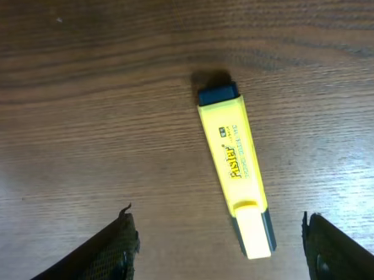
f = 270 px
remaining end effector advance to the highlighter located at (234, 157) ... 0.064 m
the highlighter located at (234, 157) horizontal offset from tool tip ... 0.007 m to the right
